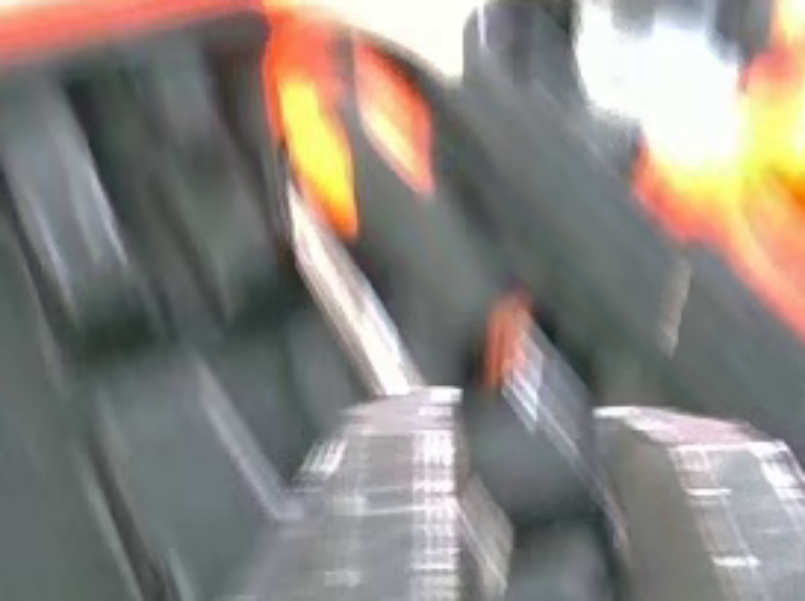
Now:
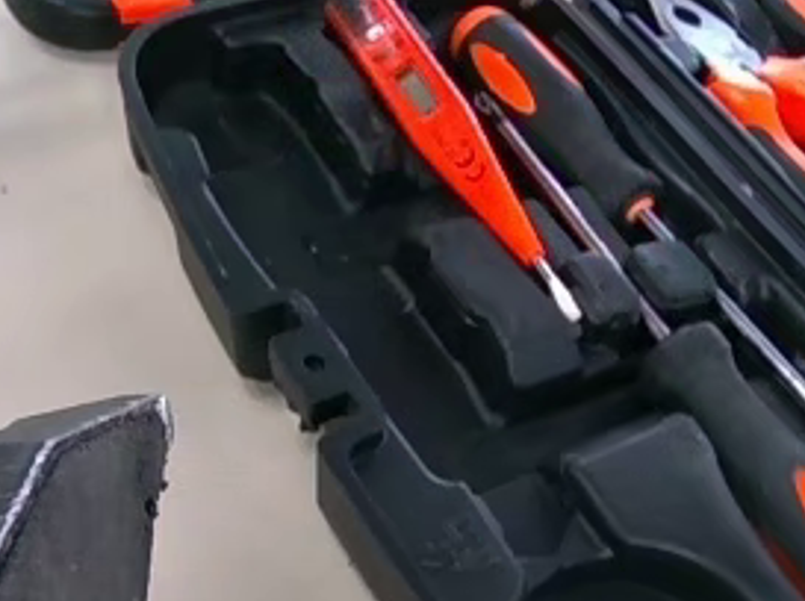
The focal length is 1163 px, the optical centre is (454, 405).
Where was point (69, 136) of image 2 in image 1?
out of view
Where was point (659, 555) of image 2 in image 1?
out of view
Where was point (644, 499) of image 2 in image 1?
out of view
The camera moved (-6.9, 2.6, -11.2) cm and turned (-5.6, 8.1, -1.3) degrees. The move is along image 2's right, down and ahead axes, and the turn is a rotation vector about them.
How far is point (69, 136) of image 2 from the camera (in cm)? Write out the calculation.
Match in image 1: out of view, so can't triangulate
Estimated depth: about 31.5 cm
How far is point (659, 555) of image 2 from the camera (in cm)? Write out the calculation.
Match in image 1: out of view, so can't triangulate
Estimated depth: about 23.9 cm
